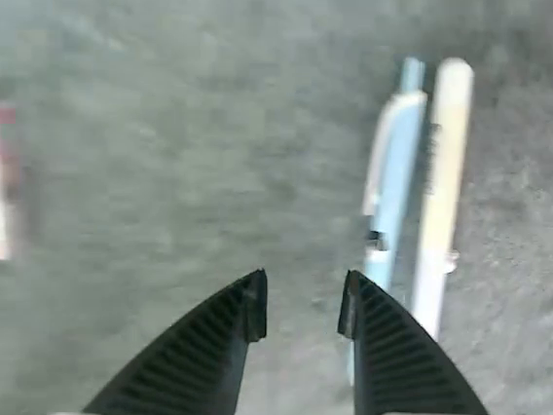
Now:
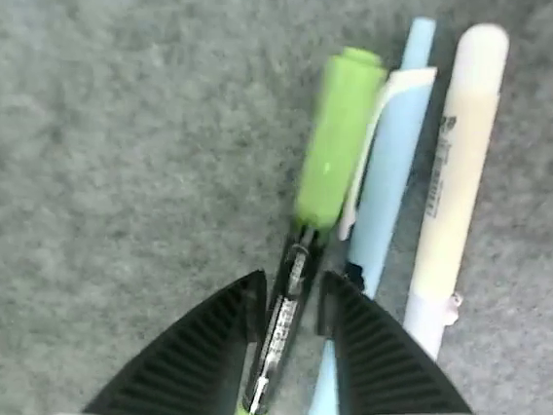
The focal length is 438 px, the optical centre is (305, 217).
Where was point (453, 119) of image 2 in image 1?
[438, 126]
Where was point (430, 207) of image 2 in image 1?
[429, 188]
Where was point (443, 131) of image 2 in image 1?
[432, 134]
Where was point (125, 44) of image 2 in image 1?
[214, 93]
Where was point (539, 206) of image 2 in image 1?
[509, 183]
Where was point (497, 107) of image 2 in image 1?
[468, 118]
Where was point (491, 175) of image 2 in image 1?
[472, 164]
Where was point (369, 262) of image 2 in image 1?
[387, 231]
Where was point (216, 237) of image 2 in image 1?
[277, 220]
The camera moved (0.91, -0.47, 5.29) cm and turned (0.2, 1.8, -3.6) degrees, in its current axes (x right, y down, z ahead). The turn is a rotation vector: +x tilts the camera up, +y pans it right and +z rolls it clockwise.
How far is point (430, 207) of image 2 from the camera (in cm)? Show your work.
In image 1: (429, 188)
Lens distortion: small
Corrected for the turn = (429, 188) rotated by (-0.2, -1.8, 3.6) degrees = (416, 197)
Shift in x = 416 − 430 = -14 px
Pixels from centre = 416 − 305 = 111 px
Depth = (focal length × move right − pixels from centre × move ahead) ÷ shift = (438 × 0.91 − 111 × 5.29) ÷ (-14) = (398.58 − 587.19) ÷ (-14) = -188.61 ÷ (-14) = 13.5 cm
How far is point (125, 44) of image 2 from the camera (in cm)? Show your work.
In image 1: (214, 93)
Lens distortion: small
Corrected for the turn = (214, 93) rotated by (-0.2, -1.8, 3.6) degrees = (208, 88)
Shift in x = 208 − 125 = 83 px
Pixels from centre = 208 − 305 = -97 px
Depth = (focal length × move right − pixels from centre × move ahead) ÷ shift = (438 × 0.91 − (-97) × 5.29) ÷ 83 = (398.58 − (-513.13)) ÷ 83 = 911.71 ÷ 83 = 11.0 cm
